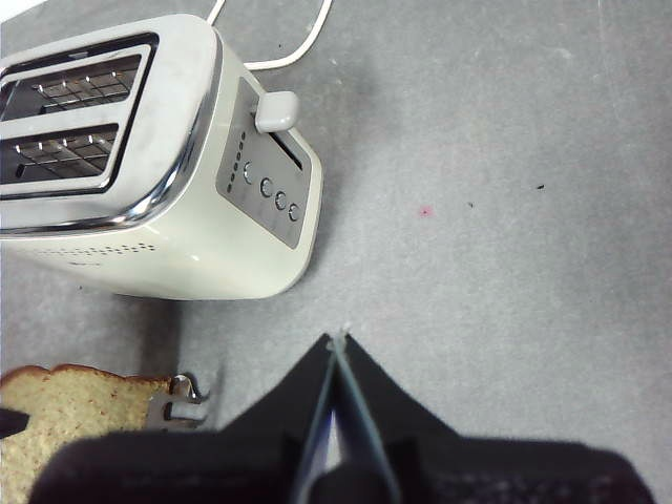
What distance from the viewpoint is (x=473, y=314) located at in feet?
1.14

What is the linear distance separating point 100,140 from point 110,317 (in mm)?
232

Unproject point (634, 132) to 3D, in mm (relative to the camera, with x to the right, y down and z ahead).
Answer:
(214, -87, 350)

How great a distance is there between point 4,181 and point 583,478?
39.0 centimetres

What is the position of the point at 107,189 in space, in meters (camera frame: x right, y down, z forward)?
(-0.131, -0.034, 0.264)

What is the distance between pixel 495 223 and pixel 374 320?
0.12m

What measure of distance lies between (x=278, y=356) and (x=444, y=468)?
35.0cm

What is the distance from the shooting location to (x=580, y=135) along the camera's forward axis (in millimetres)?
364

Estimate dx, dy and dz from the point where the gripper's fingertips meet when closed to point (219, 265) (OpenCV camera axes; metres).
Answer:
(-0.083, -0.016, 0.184)

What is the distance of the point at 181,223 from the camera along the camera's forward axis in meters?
0.27

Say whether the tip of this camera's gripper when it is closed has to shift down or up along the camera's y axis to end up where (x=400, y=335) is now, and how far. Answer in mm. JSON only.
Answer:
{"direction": "down", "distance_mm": 39}

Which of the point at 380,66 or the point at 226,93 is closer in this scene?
the point at 226,93

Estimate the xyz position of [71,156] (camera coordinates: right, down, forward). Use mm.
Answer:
(-188, -65, 328)

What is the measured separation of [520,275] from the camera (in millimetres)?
345

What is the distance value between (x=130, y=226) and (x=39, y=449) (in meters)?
0.15

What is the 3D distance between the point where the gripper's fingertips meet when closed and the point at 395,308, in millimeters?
241

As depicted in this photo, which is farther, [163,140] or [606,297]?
[606,297]

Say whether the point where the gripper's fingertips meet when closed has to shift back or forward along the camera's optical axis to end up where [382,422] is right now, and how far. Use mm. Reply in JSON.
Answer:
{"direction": "back", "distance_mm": 50}

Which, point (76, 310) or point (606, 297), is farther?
point (76, 310)

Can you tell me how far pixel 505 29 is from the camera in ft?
1.38

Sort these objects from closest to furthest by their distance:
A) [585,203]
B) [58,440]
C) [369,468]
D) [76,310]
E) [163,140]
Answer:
[369,468], [163,140], [58,440], [585,203], [76,310]

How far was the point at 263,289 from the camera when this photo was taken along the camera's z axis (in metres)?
0.37

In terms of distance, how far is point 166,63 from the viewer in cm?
28.5

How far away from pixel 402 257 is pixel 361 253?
36 millimetres

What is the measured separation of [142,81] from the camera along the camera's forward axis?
0.29m

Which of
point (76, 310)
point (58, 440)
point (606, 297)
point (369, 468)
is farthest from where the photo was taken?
point (76, 310)

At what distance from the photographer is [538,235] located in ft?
1.15
